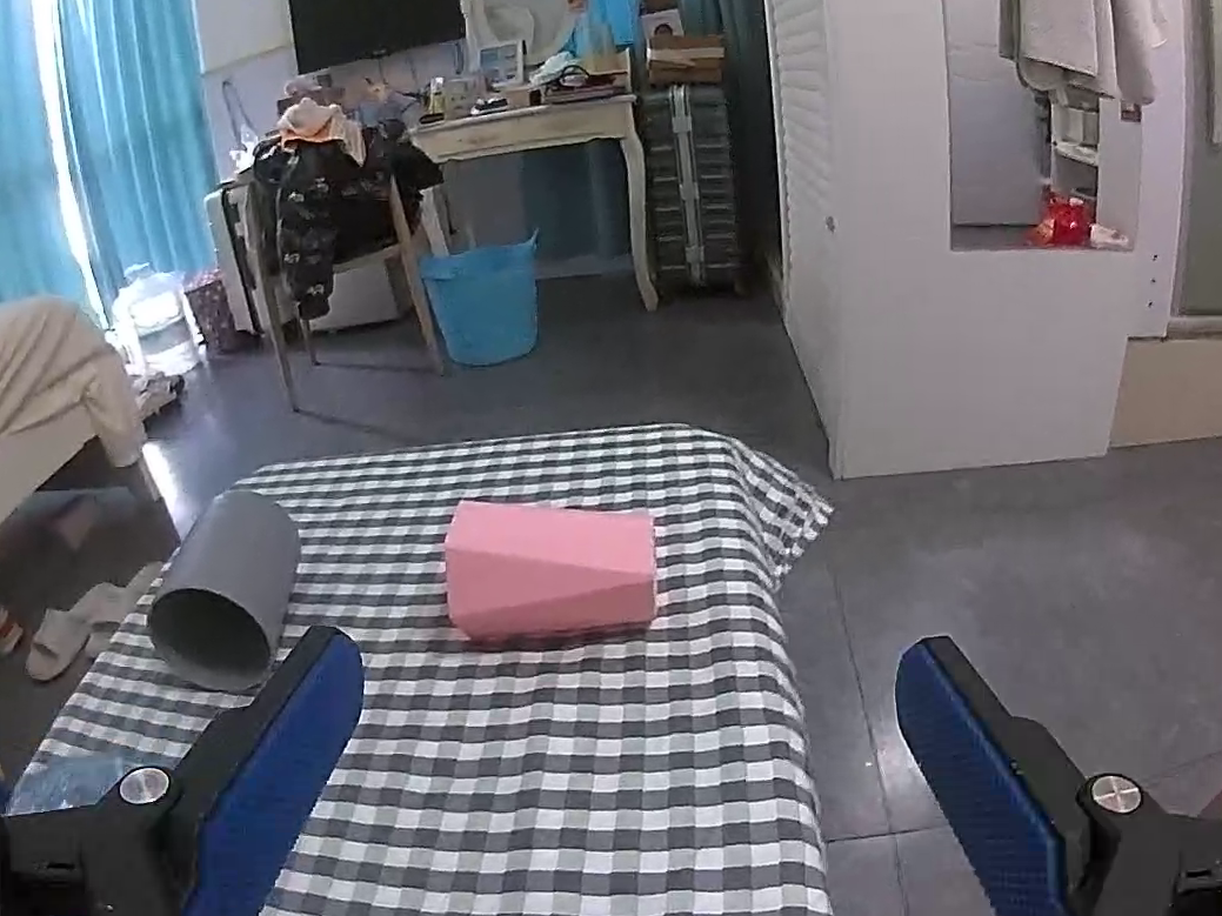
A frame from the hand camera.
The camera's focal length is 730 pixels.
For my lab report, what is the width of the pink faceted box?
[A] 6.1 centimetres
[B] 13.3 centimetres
A

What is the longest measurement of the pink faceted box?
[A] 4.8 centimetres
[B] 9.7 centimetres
B

